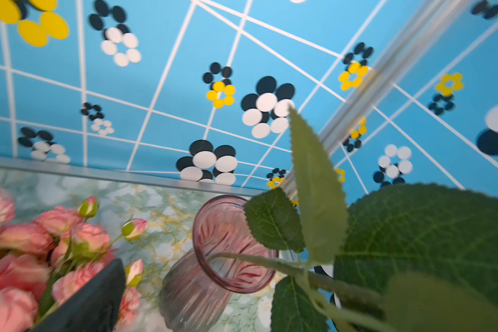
If someone wrongly assumed the stem at (348, 292) and the vase at (200, 282) were equally far from the camera, would they underestimate or overestimate how big the stem at (348, 292) is compared with the vase at (200, 282)? -> overestimate
Relative to the vase at (200, 282), does the stem at (348, 292) belong to the background or the foreground of the shot? -> the foreground
Which way would you flick the vase at (200, 282), left or right from the camera's view, to shrink its gap to the stem at (348, 292)? -> right
From the camera's angle, does the stem at (348, 292) head right if it's pushed away from the vase at (200, 282)? -> yes
